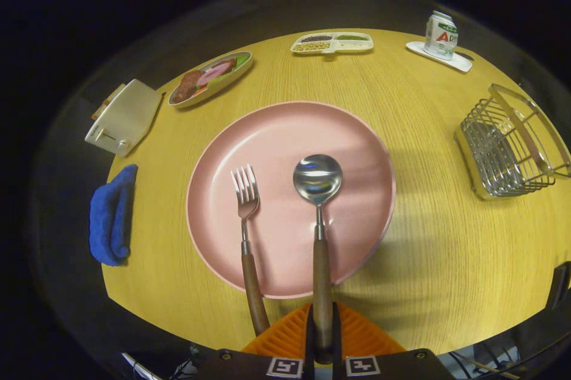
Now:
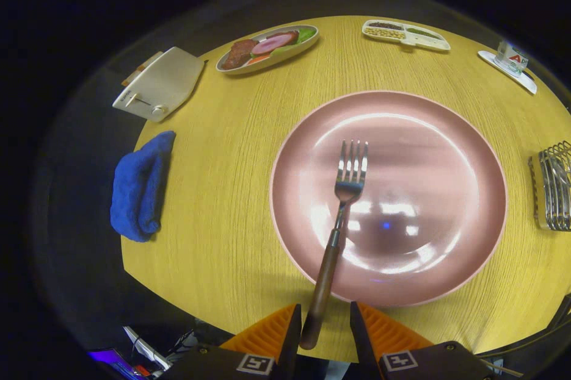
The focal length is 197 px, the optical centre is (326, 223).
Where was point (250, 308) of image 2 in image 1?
[199, 317]
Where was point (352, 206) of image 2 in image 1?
[257, 217]
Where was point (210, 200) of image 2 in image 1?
[161, 224]
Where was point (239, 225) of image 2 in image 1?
[182, 242]
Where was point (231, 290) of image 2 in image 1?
[183, 302]
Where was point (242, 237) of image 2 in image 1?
[184, 252]
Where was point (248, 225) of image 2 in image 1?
[188, 241]
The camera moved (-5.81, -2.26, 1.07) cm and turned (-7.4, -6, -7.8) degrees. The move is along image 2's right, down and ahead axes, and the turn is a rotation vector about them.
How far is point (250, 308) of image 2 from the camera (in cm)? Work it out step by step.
In image 1: (199, 317)
Lens distortion: too large to triangulate
Depth by eye ≈ 18.0 cm
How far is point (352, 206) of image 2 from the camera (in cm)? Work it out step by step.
In image 1: (257, 217)
Lens distortion: small
Corrected for the turn = (257, 217) rotated by (7.4, 6, 7.8) degrees = (282, 184)
Parallax in x = 282 - 352 = -70 px
Pixels from centre = 282 - 326 = -44 px
Depth = (focal length · move right - pixels from centre · move ahead) / parallax = (197 · (-5.81) - (-44) · 1.07) / (-70) = (-1144.57 - (-47.08)) / (-70) = -1097.49 / (-70) = 15.7 cm
